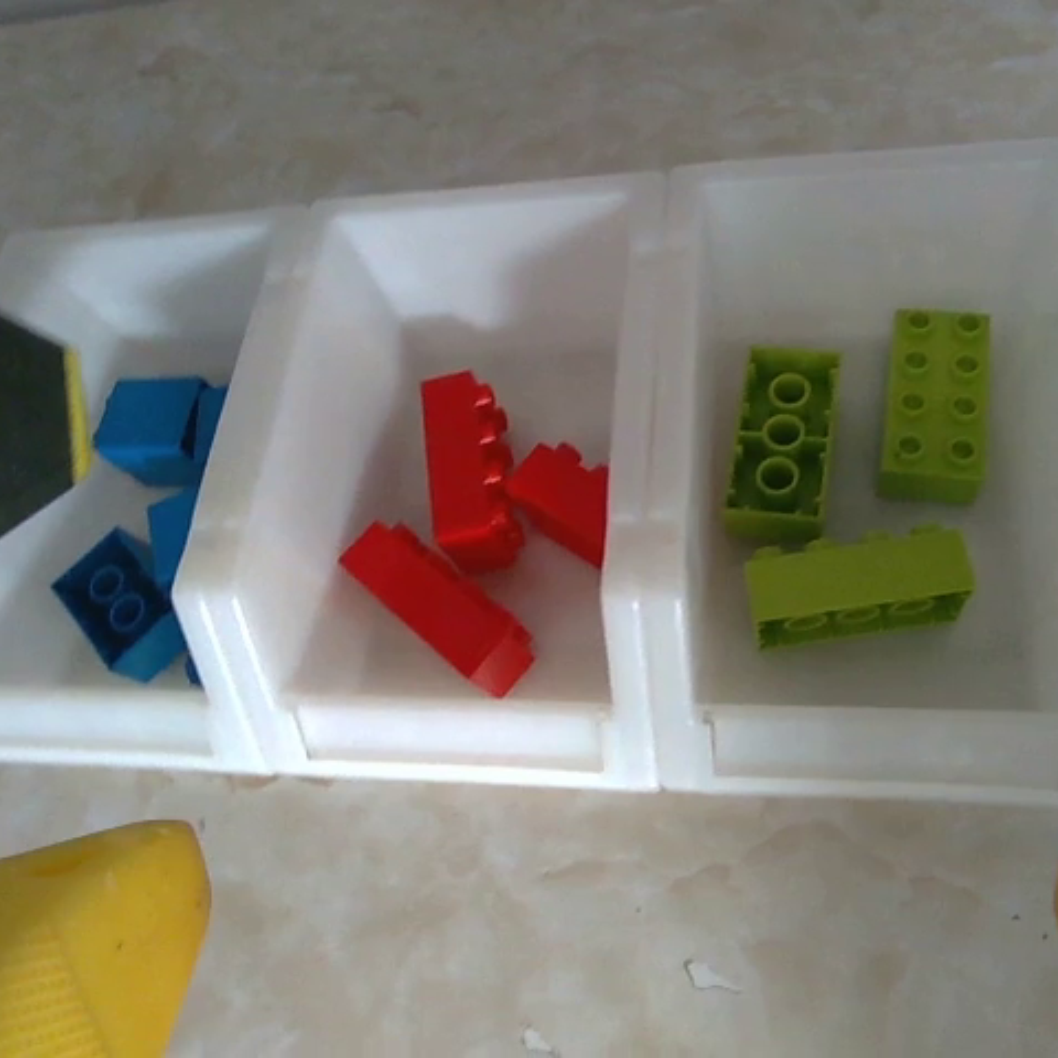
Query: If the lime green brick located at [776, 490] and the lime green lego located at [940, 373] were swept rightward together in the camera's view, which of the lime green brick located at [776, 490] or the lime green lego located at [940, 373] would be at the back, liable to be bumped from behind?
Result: The lime green brick
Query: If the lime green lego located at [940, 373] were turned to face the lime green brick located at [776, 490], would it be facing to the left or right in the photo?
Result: Left
